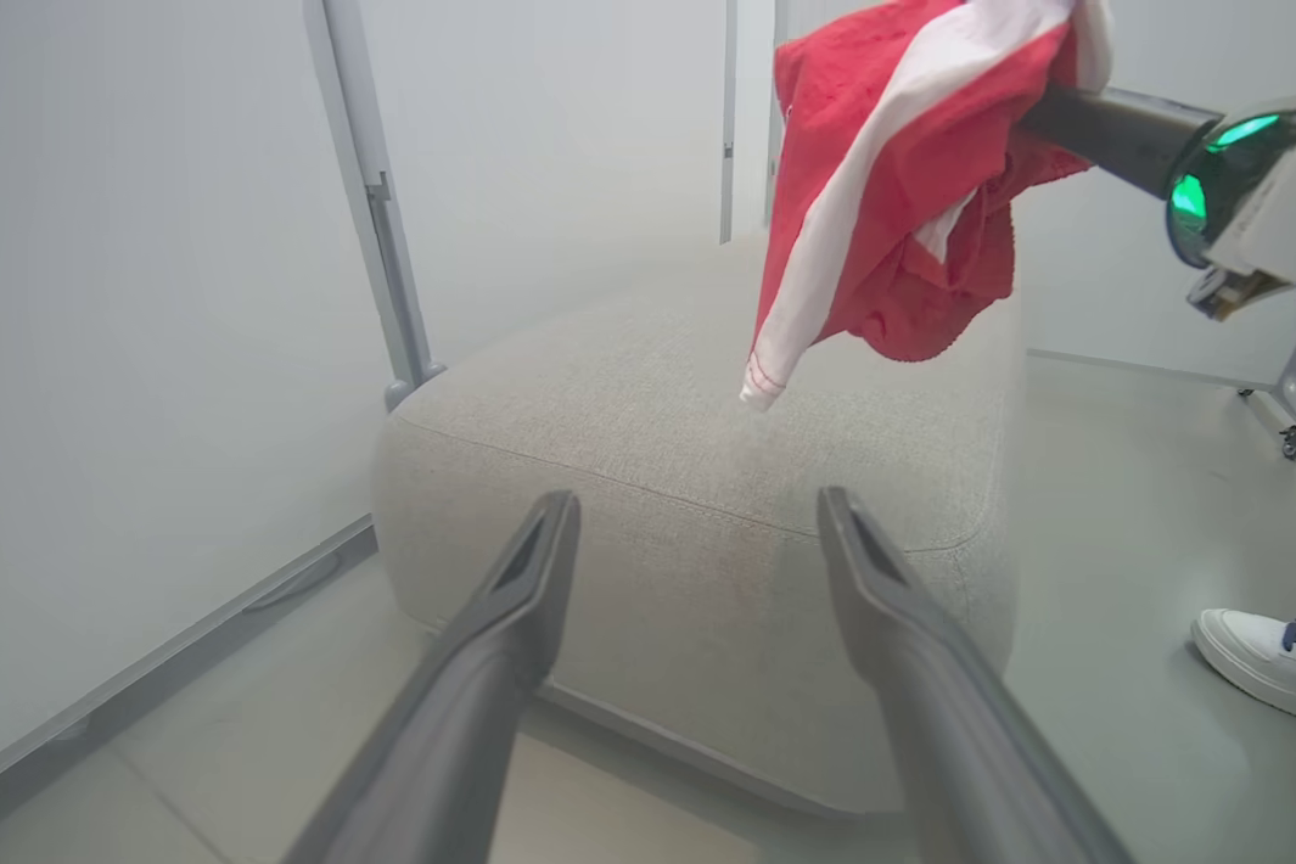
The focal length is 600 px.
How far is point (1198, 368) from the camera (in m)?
1.125
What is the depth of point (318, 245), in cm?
66.1
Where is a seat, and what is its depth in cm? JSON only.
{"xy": [686, 488], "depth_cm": 39.9}
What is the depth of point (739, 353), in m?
0.532
